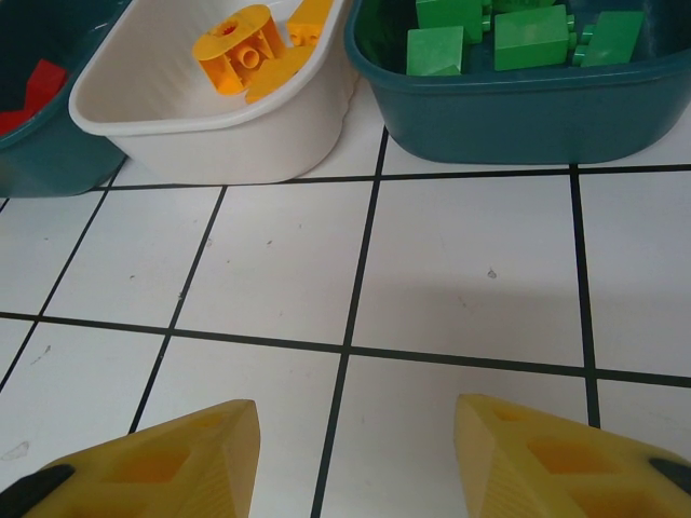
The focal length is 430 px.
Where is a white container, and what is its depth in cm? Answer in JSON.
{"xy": [143, 94], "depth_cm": 29.1}
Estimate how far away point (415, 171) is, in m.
0.23
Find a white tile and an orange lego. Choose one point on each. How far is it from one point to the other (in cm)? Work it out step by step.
White tile: pixel (471, 267), depth ≈ 19.8 cm
Orange lego: pixel (231, 53), depth ≈ 29.3 cm
Offset across the image ≈ 20.1 cm
Depth offset = 29.3 - 19.8 = 9.5 cm
Total distance = sqrt(offset across the image^2 + depth offset^2) = sqrt(20.1^2 + 9.5^2) = 22.2 cm
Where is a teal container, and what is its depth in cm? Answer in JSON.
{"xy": [563, 113], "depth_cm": 17.3}
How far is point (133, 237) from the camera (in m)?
0.27
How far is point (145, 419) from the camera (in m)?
0.21
